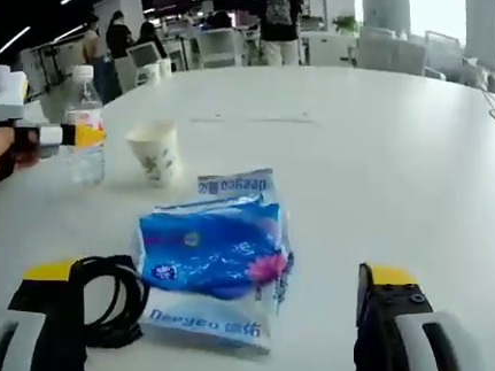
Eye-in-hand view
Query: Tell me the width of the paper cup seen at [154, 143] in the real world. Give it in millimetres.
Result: about 56 millimetres
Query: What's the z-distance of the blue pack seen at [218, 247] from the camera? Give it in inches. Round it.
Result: about 8 inches
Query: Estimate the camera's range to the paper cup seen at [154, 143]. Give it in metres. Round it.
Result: about 0.31 metres
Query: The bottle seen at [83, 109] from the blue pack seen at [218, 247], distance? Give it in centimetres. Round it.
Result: about 25 centimetres
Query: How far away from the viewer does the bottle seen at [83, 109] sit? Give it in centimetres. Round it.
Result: about 29 centimetres
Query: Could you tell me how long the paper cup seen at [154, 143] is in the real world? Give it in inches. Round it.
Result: about 4 inches
